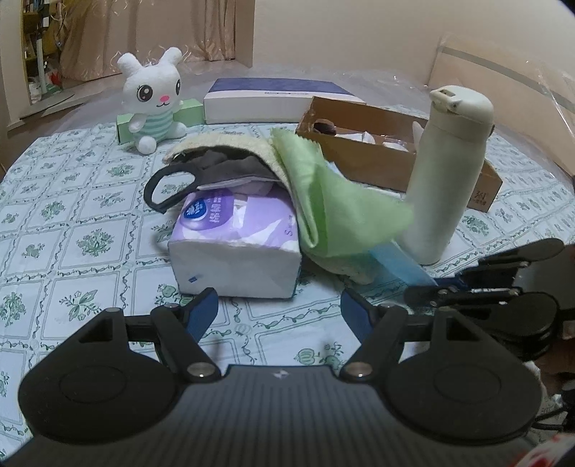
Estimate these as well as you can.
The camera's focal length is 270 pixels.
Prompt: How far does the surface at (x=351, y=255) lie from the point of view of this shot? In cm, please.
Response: 20.7 cm

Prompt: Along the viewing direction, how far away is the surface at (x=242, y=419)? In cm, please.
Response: 4.4 cm

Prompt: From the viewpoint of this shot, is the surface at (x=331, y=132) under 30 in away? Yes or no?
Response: Yes

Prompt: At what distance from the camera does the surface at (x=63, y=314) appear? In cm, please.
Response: 17.7 cm

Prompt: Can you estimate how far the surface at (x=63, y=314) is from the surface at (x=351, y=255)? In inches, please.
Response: 10.4 in

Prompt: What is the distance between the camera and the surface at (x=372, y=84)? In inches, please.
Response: 40.7 in

